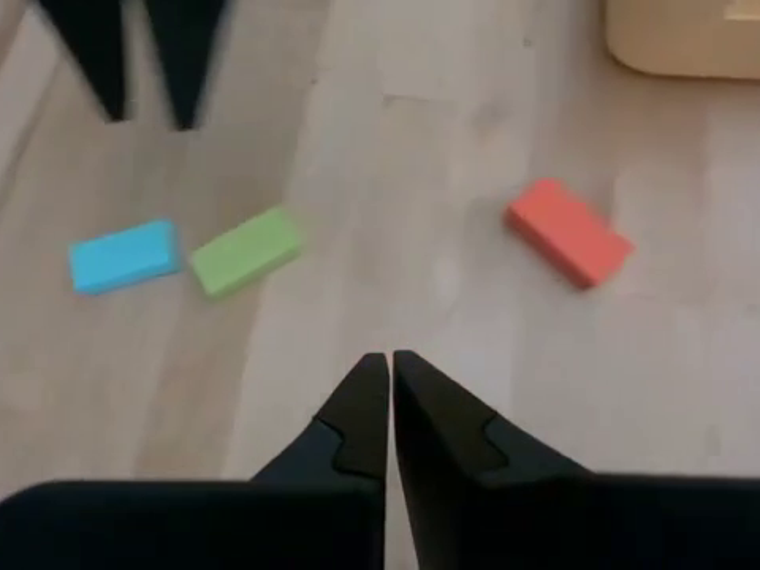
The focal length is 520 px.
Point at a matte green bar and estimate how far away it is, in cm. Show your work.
Position in the image: (260, 244)
Endpoints: (199, 278), (294, 226)
Size in pixels = √((294 − 199)² + (278 − 226)²) = 108 px
True size ≈ 6.0 cm
Distance = focal length × true size ÷ size in pixels = 520 × 6.0 ÷ 108 = 28.9 cm
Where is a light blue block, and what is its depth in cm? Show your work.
Position in the image: (130, 255)
Endpoints: (71, 273), (176, 243)
Size in pixels = √((176 − 71)² + (273 − 243)²) = 109 px
True size ≈ 6.3 cm
Distance = focal length × true size ÷ size in pixels = 520 × 6.3 ÷ 109 = 30.1 cm
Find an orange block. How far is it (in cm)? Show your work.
Position in the image: (556, 222)
Endpoints: (524, 193), (613, 272)
Size in pixels = √((613 − 524)² + (272 − 193)²) = 119 px
True size ≈ 6.1 cm
Distance = focal length × true size ÷ size in pixels = 520 × 6.1 ÷ 119 = 26.7 cm
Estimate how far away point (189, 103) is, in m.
0.210
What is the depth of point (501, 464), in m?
0.062
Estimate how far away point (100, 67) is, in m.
0.232
